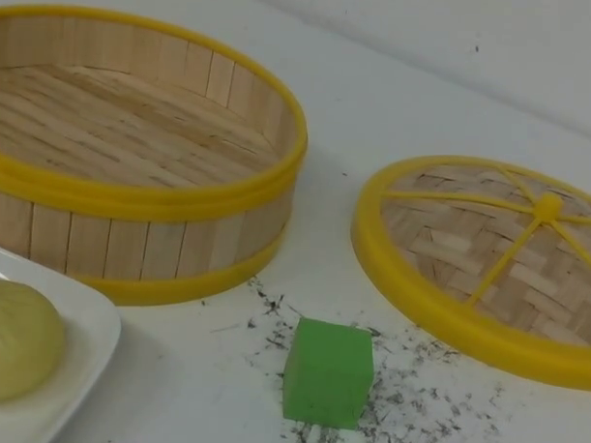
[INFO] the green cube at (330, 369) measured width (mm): 40
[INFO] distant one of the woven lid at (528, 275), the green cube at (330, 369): woven lid
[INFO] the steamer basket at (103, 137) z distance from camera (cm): 51.7
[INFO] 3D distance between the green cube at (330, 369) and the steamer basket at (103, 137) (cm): 22.1
